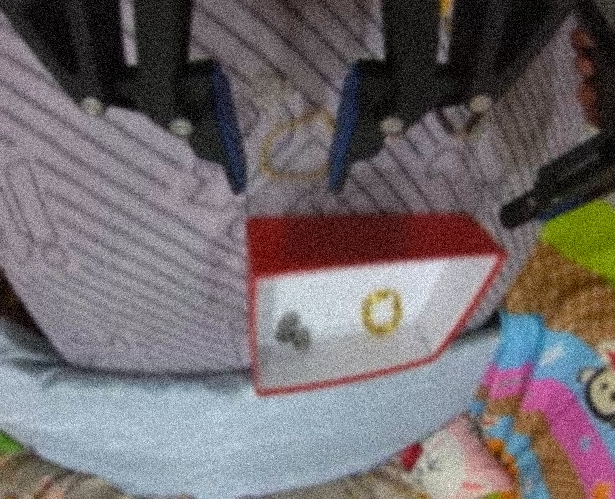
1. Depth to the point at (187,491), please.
Approx. 27.8 inches
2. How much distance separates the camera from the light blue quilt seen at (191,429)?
Approx. 15.7 inches
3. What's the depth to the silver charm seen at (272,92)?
Approx. 7.0 inches
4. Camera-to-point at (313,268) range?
Approx. 7.5 inches
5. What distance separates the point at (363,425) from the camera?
Approx. 21.1 inches
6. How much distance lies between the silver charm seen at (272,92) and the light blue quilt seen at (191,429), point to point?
Approx. 18.8 inches
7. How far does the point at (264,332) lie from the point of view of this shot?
Approx. 12.8 inches
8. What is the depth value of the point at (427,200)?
Approx. 10.4 inches
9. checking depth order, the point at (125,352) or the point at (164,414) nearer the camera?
The point at (125,352)
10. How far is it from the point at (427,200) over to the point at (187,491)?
Approx. 42.7 inches
